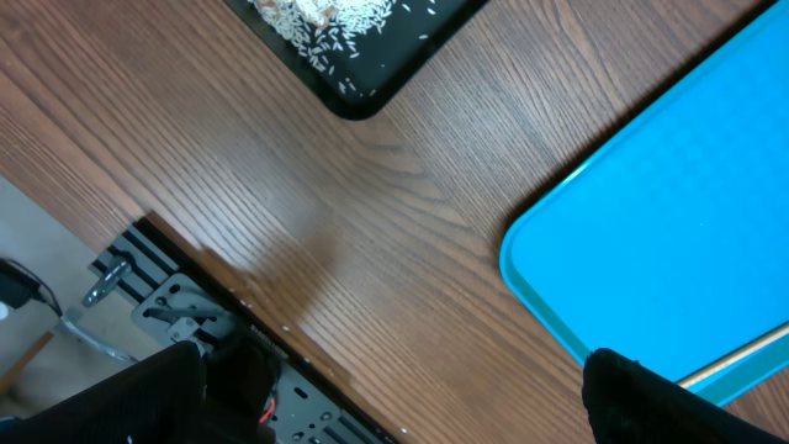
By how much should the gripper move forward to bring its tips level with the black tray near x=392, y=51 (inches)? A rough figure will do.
Roughly 10 in
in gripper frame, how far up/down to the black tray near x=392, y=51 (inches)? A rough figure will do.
Up 2 in
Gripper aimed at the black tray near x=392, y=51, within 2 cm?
No
